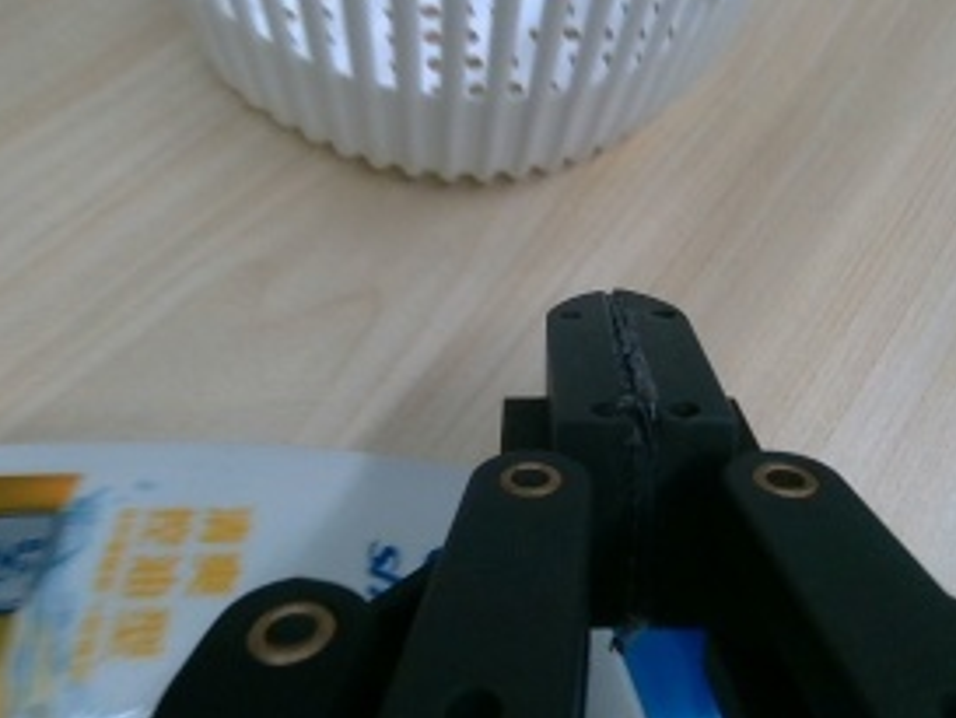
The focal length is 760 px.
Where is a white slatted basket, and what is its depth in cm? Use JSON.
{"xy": [463, 26], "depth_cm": 12.0}
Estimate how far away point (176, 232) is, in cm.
15.2
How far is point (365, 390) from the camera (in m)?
0.14
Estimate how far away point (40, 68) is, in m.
0.17
